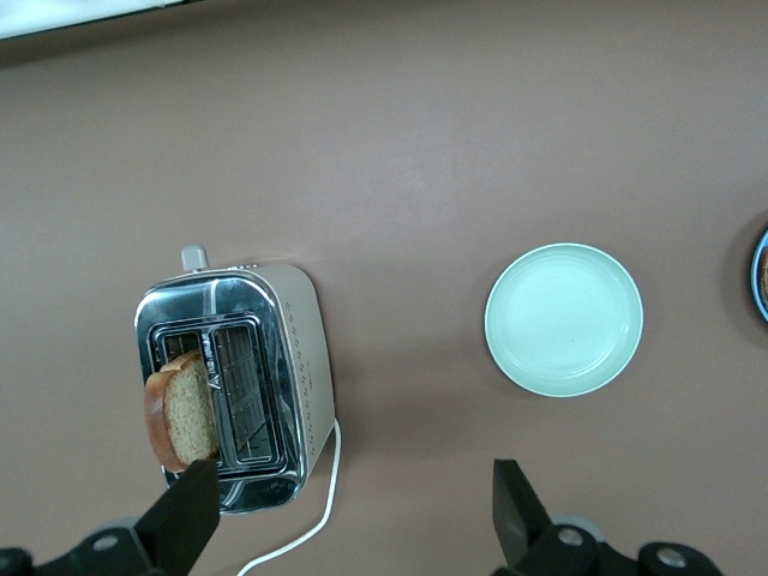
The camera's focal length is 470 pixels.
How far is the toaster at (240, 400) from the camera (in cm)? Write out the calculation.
Physical span ≈ 24.5 cm
Edge pixels: (219, 269), (259, 509)
Span in pixels = √((259 - 219)² + (509 - 269)²) = 243 px
Distance from the camera = focal length × physical span / span in pixels = 470 × 24.5 / 243 = 47.4 cm
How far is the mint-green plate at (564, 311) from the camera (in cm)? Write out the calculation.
Physical span ≈ 19.9 cm
Edge pixels: (485, 320), (642, 320)
Span in pixels = 642 - 485 = 157 px
Distance from the camera = focal length × physical span / span in pixels = 470 × 19.9 / 157 = 59.6 cm
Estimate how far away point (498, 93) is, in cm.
58.5
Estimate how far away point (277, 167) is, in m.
0.613
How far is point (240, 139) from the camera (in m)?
0.612
